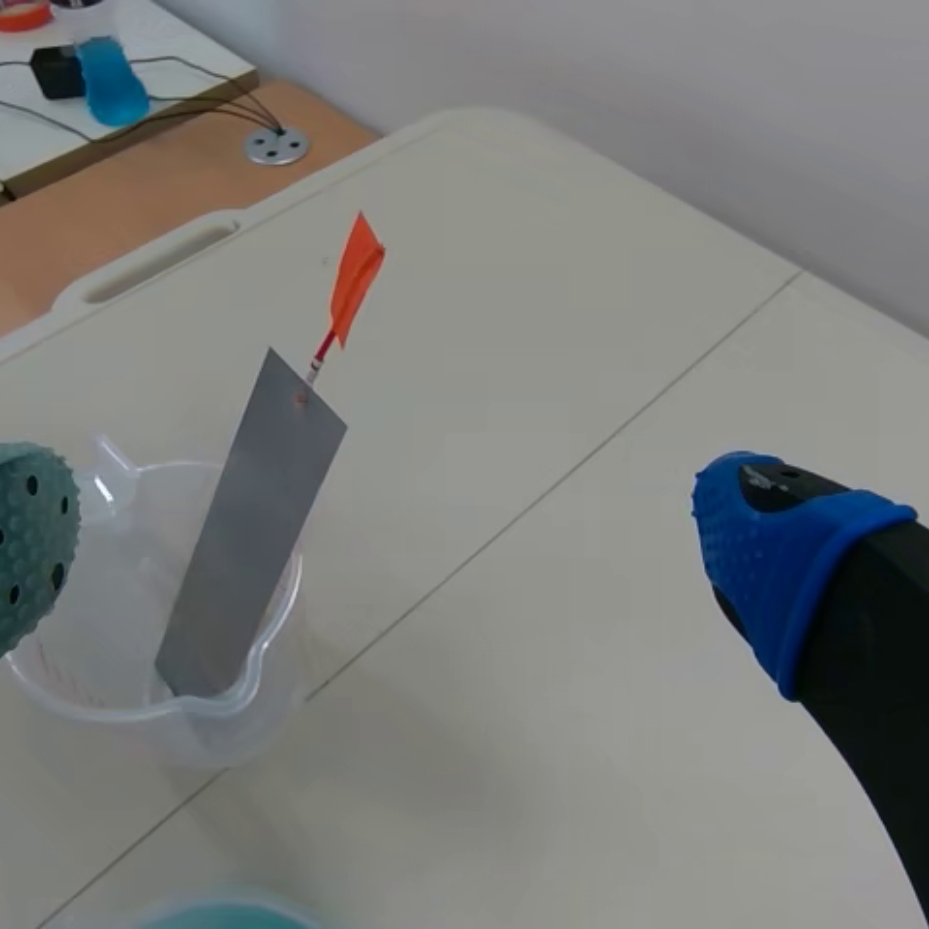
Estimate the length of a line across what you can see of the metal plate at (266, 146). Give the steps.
True size ≈ 7.4 cm
Opposite edges: (244, 149), (308, 144)
Size in pixels = √((308 - 244)² + (149 - 144)²) = 64 px
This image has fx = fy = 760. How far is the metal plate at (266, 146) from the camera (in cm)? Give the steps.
Depth = focal length × true size / size in pixels = 760 × 7.4 / 64 = 87.9 cm
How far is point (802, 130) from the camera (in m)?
0.526
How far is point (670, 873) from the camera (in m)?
0.268
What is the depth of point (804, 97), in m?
0.511
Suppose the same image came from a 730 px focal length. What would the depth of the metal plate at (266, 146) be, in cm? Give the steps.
Depth = focal length × true size / size in pixels = 730 × 7.4 / 64 = 84.4 cm
